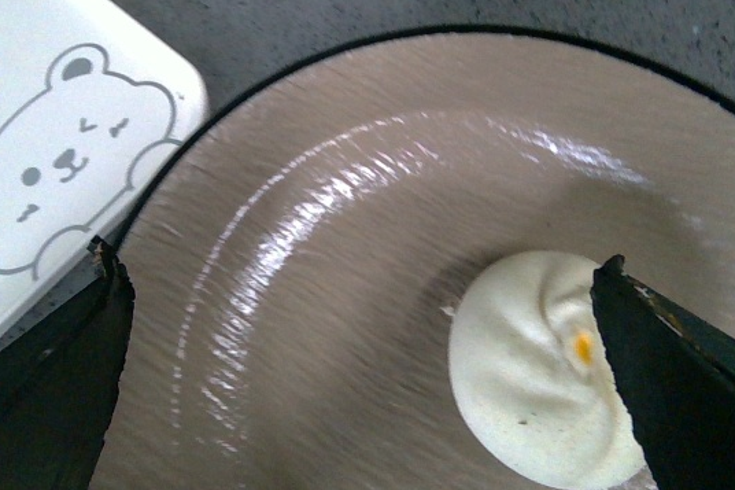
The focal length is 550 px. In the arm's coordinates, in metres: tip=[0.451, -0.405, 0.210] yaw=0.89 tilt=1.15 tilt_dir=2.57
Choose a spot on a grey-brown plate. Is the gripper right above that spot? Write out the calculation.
Grey-brown plate: at (302, 251)
Spot straight below the gripper: (396, 391)
Offset right in the image ≈ -0.029 m
Offset up in the image ≈ 0.045 m
Image right, in the arm's axes = (cos(yaw), sin(yaw)) = (cos(0.89), sin(0.89)) = (0.629, 0.777)
Image up, in the arm's axes = (-sin(yaw), cos(yaw)) = (-0.777, 0.629)
Move = offset right × image right + offset up × image up = -0.029 × (0.629, 0.777) + 0.045 × (-0.777, 0.629) = (-0.053, 0.006) m
New position = tip + move = (0.451, -0.405) + (-0.053, 0.006) = (0.398, -0.399) m
Length of the move = √((-0.053)² + 0.006²) = 0.053 m
Lined up (within 0.02 m)? 0.053 ≥ 0.02, so no
